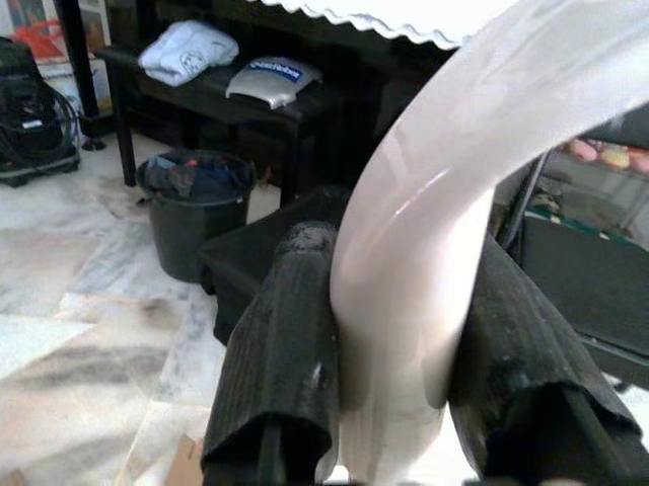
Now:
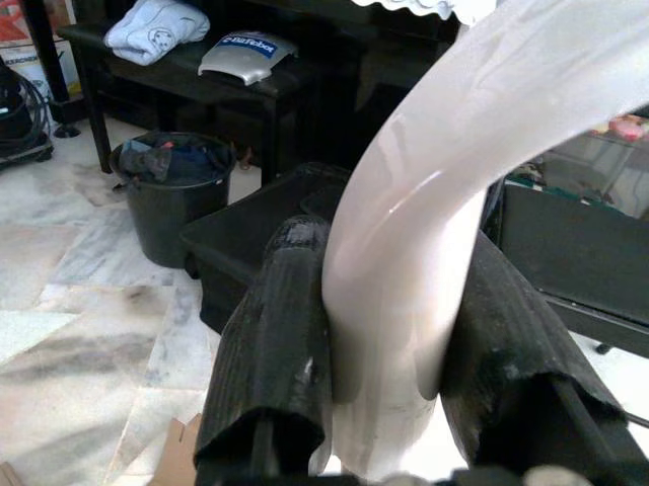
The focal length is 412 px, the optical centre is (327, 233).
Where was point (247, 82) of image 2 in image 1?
[273, 106]
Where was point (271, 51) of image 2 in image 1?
[296, 76]
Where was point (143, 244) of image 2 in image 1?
[161, 258]
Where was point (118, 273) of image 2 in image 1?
[135, 285]
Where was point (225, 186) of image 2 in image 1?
[245, 205]
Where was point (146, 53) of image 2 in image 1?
[177, 74]
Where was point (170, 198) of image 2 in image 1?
[192, 215]
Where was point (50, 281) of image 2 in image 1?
[69, 290]
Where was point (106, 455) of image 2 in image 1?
[114, 468]
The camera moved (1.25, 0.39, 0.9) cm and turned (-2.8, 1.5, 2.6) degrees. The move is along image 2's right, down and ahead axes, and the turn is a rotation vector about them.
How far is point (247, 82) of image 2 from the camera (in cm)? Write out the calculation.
In image 1: (273, 106)
Lens distortion: small
With the camera's turn undone = (273, 106) rotated by (2.8, -1.5, -2.6) degrees = (255, 86)
Shift in x = 255 − 247 = 8 px, too small to triangulate
Depth ≈ 88.8 cm
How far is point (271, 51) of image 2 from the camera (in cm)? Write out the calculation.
In image 1: (296, 76)
Lens distortion: small
With the camera's turn undone = (296, 76) rotated by (2.8, -1.5, -2.6) degrees = (277, 54)
Shift in x = 277 − 271 = 6 px, too small to triangulate
Depth ≈ 95.2 cm
